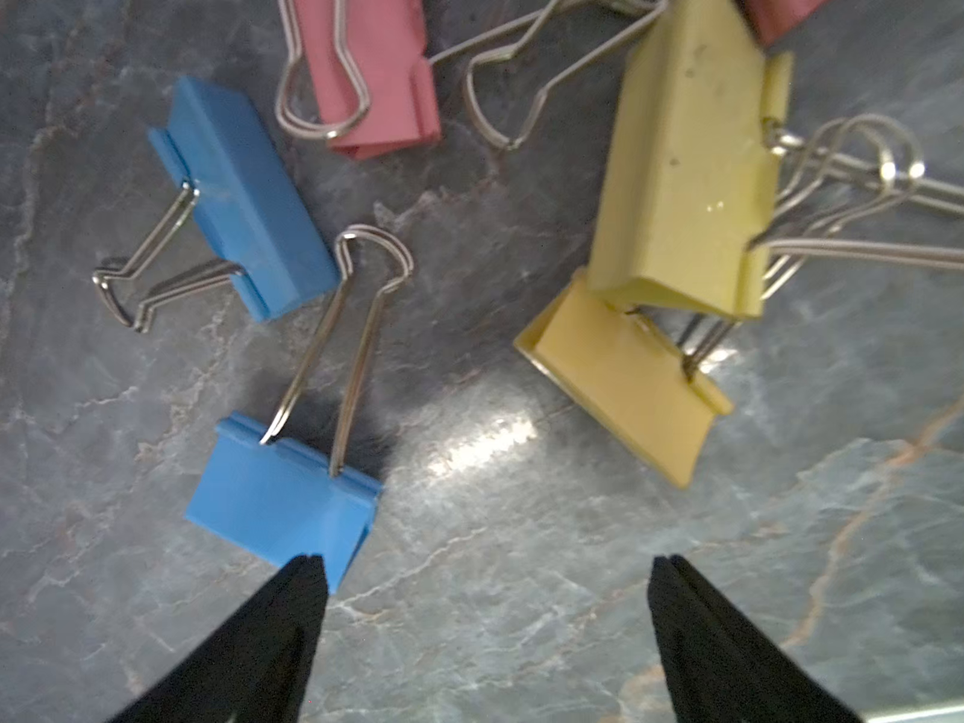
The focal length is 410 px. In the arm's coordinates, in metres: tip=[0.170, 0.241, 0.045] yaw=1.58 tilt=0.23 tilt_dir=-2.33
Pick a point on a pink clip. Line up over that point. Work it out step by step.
Pink clip: pixel (377, 74)
Where the gripper would land: (504, 487)
Gap right in the image ~ -0.027 m
Gap up in the image ~ 0.103 m
Image right, in the arm's axes = (cos(yaw), sin(yaw)) = (cos(1.58), sin(1.58)) = (-0.009, 1.000)
Image up, in the arm's axes = (-sin(yaw), cos(yaw)) = (-1.000, -0.009)
Move = gap right * image right + gap up * image up = -0.027 * (-0.009, 1.000) + 0.103 * (-1.000, -0.009) = (-0.103, -0.028) m
Target = tip + move = (0.170, 0.241) + (-0.103, -0.028) = (0.067, 0.213) m
Distance to move = sqrt((-0.103)**2 + (-0.028)**2) = 0.107 m
Lined up before moving (within 0.02 m)? 0.107 >= 0.02, so no
